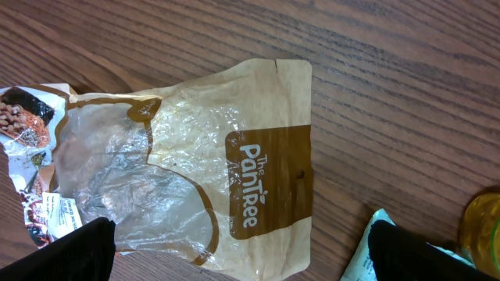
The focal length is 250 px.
the pale green packet at (363, 264) distance (gripper tips)	4.6 in.
